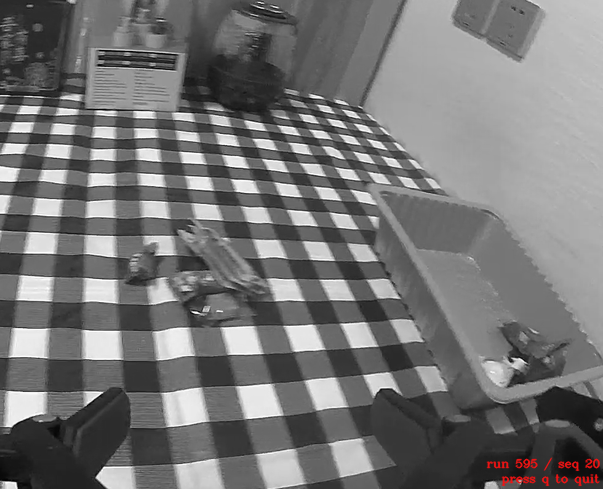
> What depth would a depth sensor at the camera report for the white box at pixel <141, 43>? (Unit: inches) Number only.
21.6
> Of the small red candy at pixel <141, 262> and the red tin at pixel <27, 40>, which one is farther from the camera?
red tin
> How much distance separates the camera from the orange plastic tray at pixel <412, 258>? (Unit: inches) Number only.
16.2
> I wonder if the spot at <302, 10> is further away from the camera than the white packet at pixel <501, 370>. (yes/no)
Yes.
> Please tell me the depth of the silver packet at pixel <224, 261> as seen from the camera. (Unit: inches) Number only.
14.9
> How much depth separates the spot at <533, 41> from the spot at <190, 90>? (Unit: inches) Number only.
6.3
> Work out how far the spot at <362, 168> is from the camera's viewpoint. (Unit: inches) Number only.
26.9
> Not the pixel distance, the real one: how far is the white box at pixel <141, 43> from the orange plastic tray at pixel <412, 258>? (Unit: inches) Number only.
17.4
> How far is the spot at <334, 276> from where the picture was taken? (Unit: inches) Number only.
18.2
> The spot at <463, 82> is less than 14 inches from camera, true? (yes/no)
No.
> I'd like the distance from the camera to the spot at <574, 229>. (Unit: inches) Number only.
20.2
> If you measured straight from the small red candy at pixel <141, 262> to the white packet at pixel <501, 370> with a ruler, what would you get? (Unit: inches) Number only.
13.0
